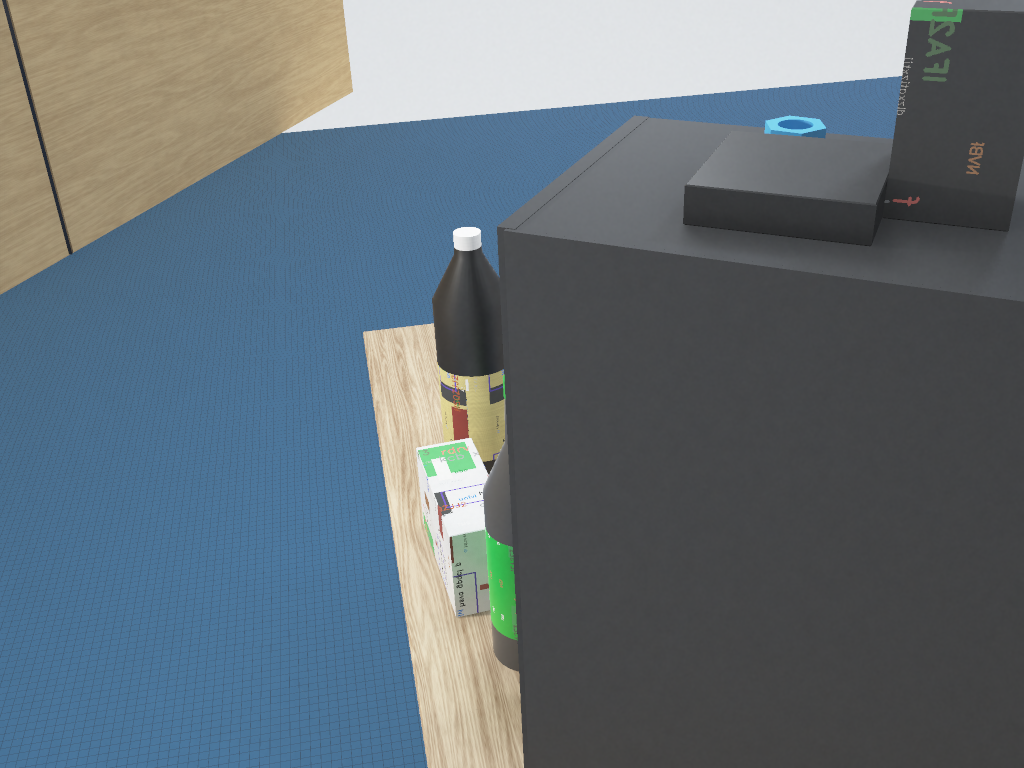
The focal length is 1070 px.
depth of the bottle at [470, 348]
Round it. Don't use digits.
four feet
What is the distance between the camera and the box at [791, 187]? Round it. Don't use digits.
two feet
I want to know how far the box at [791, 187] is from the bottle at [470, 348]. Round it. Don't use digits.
two feet
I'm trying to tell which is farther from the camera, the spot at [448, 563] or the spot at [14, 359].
the spot at [14, 359]
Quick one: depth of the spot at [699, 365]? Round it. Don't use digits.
two feet
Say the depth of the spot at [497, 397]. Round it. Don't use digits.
four feet
